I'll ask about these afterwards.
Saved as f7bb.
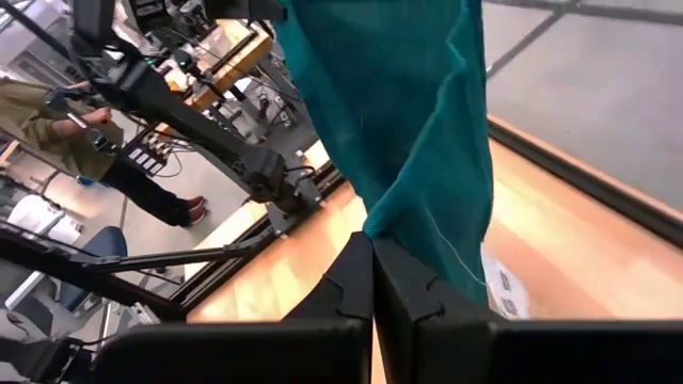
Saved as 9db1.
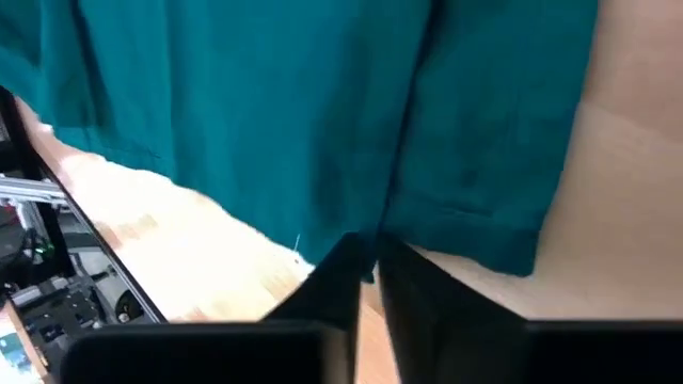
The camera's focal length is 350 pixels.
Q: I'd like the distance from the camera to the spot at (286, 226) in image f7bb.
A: 71.7 cm
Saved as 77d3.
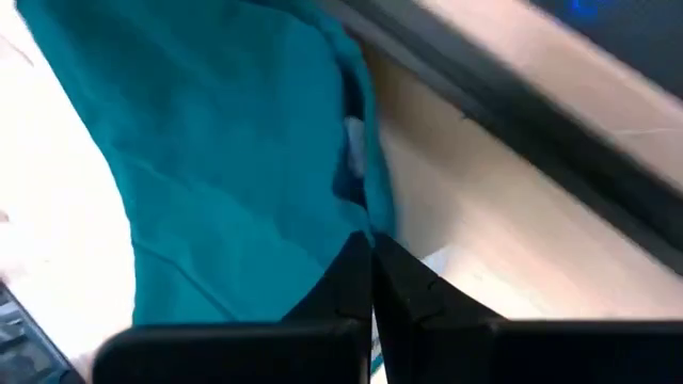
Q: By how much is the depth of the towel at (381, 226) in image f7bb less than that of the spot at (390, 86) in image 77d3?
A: 4.9 cm
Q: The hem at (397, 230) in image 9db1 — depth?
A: 10.4 cm
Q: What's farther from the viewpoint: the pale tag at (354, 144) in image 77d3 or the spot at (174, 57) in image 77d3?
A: the spot at (174, 57) in image 77d3
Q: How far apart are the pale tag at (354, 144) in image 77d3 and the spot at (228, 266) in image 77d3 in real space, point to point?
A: 12.3 cm
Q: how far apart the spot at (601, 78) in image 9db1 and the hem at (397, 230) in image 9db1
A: 6.1 cm
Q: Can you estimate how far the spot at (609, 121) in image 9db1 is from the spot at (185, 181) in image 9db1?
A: 17.5 cm
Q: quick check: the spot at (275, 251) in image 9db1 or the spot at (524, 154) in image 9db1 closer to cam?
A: the spot at (524, 154) in image 9db1
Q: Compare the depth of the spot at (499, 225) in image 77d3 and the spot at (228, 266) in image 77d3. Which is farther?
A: the spot at (228, 266) in image 77d3
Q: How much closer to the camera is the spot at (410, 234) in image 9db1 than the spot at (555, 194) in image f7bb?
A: 36.9 cm
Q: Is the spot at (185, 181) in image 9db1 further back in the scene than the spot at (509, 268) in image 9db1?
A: yes
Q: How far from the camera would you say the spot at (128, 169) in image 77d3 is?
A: 22.7 cm
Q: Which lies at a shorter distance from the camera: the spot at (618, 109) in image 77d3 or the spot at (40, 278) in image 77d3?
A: the spot at (618, 109) in image 77d3
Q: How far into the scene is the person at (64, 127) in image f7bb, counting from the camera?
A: 193.0 cm
